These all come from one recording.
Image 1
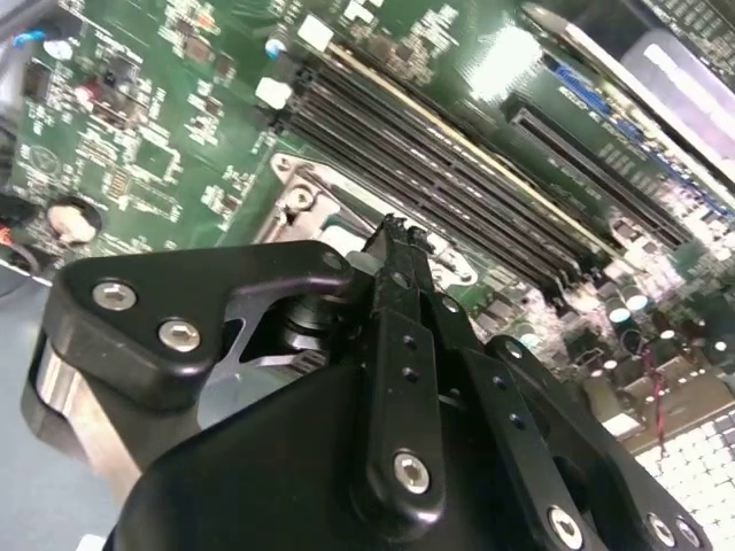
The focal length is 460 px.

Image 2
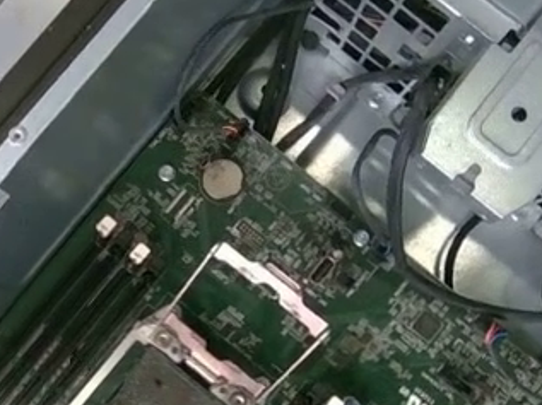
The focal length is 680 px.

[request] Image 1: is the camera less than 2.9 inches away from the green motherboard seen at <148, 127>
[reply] No.
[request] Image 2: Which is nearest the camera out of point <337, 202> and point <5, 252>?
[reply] point <5, 252>
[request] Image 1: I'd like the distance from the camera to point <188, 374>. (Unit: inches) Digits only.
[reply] 2.6
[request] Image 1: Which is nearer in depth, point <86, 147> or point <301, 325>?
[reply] point <301, 325>
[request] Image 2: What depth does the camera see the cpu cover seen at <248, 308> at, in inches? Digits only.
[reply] 13.0
